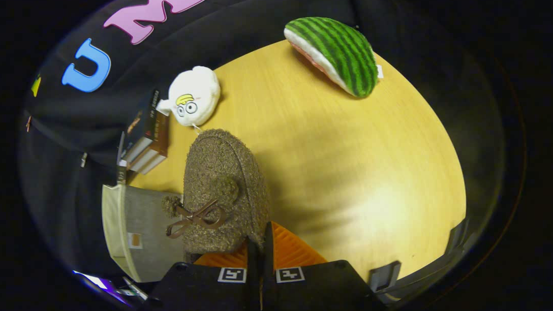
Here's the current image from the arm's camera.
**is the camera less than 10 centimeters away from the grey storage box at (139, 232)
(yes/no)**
no

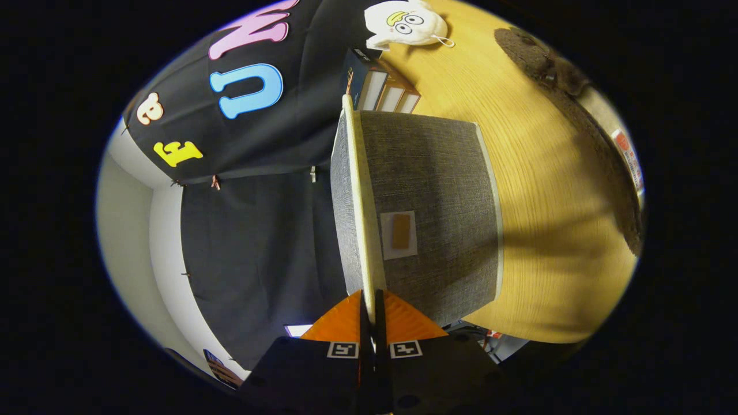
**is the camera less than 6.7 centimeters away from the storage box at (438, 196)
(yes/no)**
no

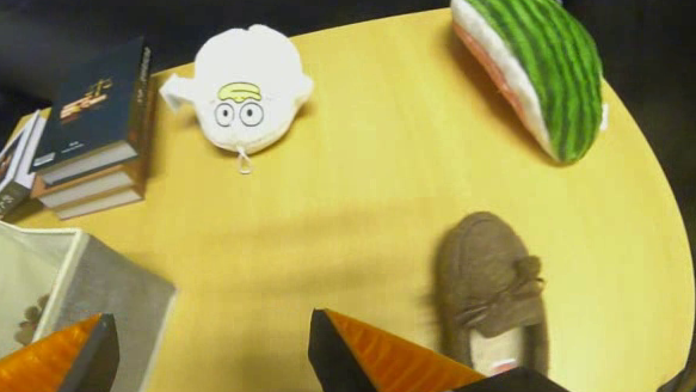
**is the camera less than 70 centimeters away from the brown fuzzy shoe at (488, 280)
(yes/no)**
yes

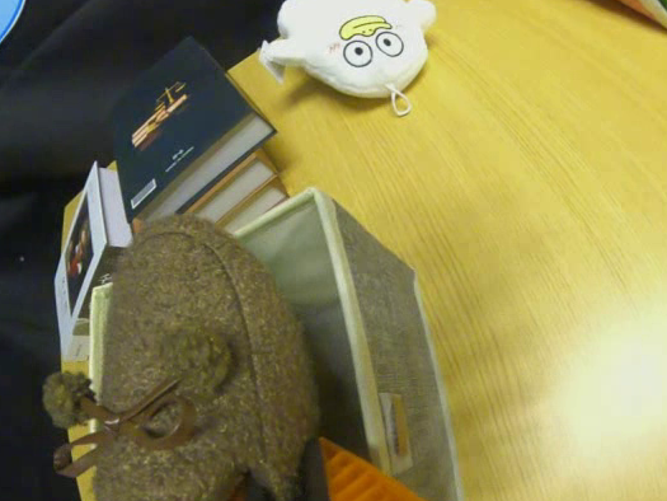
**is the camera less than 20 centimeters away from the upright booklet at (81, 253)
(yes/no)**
no

